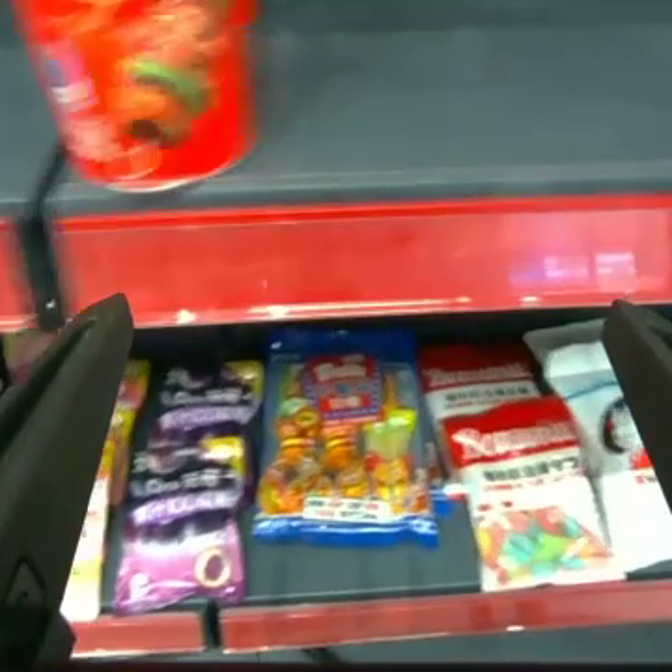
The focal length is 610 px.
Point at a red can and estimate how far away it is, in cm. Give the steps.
Position in the image: (144, 94)
Edge pixels: (49, 96), (252, 96)
Size in pixels = 252 − 49 = 203 px
Actual size ≈ 6.6 cm
Distance = focal length × actual size / size in pixels = 610 × 6.6 / 203 = 19.8 cm
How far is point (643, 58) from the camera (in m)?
0.275
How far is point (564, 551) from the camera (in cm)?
52.9
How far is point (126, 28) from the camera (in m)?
0.173
